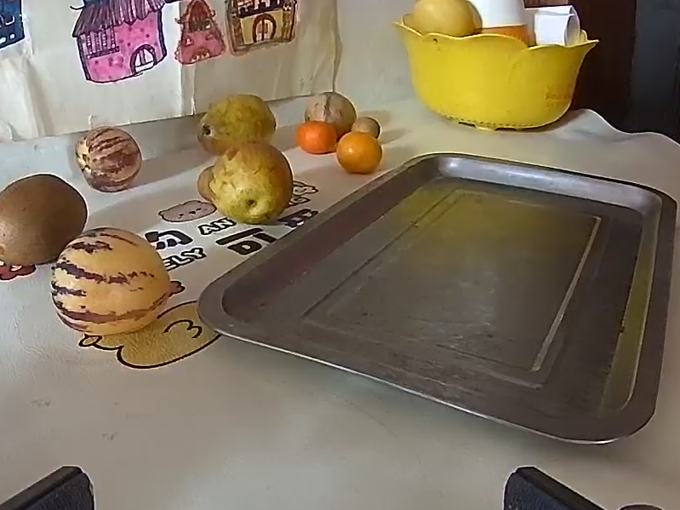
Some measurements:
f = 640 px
Q1. To get the yellow bowl near (487, 80) over to the brown kiwi-like fruit near (37, 214), would it have to go right or left in the image?
[1] right
[2] left
A1. 2

Q2. With respect to the camera, is the yellow bowl near (487, 80) moved farther or closer when it's brought to the large striped melon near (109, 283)?
[1] farther
[2] closer
A2. 2

Q3. Compared to the yellow bowl near (487, 80), which way vertically is the metal tray near (505, 291) in the image, down or up?
[1] up
[2] down
A3. 2

Q4. To get to the yellow bowl near (487, 80), must the large striped melon move right or left in the picture?
[1] right
[2] left
A4. 1

Q5. In this wrist-camera shot, is the metal tray near (505, 291) to the right or the left of the brown kiwi-like fruit near (37, 214)?
[1] left
[2] right
A5. 2

